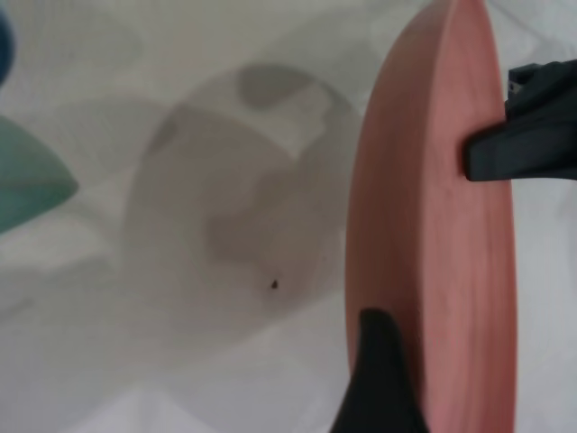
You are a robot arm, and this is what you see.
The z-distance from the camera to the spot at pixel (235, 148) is 0.308 m.
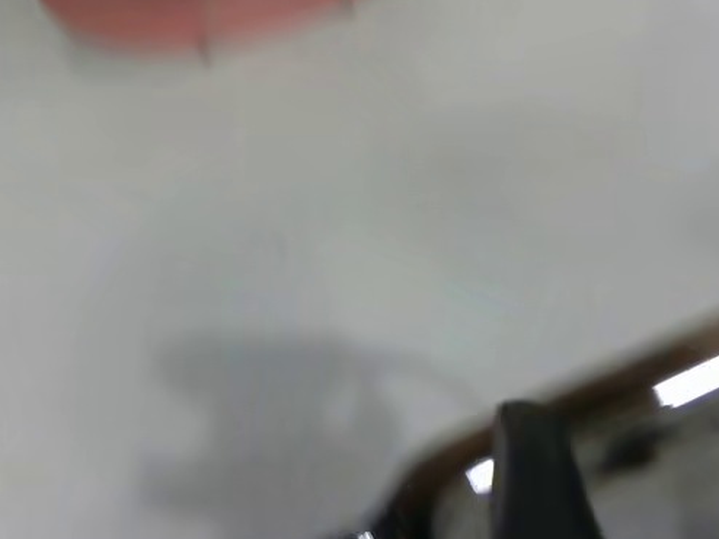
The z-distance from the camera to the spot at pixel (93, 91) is 0.484 m.
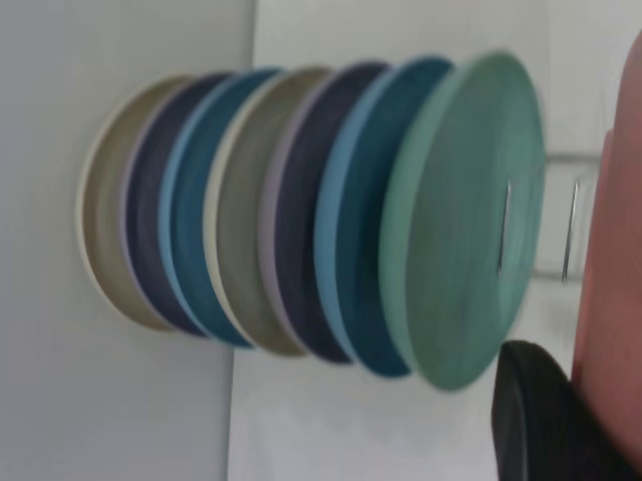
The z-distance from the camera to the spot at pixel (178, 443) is 0.589 m.
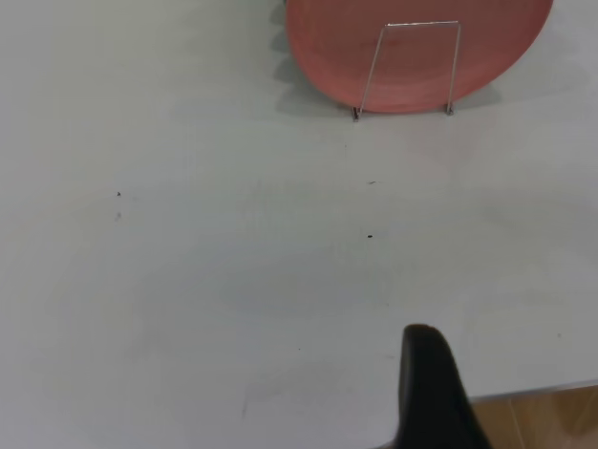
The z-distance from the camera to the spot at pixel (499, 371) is 0.421 m.
